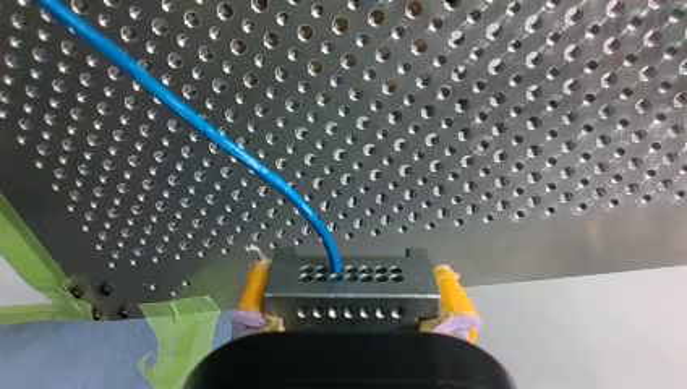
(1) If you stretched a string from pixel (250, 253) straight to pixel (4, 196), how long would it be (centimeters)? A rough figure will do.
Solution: approximately 19 cm
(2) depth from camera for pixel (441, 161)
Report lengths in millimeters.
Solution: approximately 313 mm
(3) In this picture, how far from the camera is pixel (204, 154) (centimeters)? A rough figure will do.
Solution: approximately 33 cm
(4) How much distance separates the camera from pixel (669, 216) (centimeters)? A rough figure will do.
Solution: approximately 33 cm
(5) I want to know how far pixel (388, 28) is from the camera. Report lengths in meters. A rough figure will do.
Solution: approximately 0.27 m
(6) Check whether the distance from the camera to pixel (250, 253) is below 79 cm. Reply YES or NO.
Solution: YES
